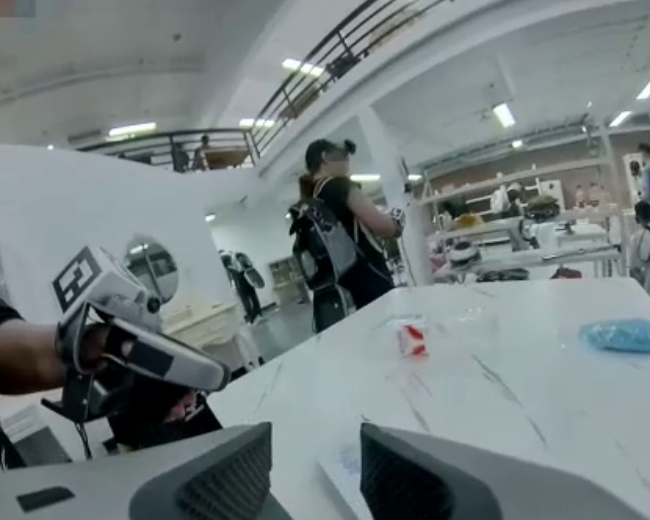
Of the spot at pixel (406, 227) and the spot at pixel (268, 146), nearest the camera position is the spot at pixel (406, 227).
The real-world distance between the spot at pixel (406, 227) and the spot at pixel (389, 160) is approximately 0.76m.
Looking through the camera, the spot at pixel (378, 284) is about 1.07m away.
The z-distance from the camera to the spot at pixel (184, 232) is 1.99m.
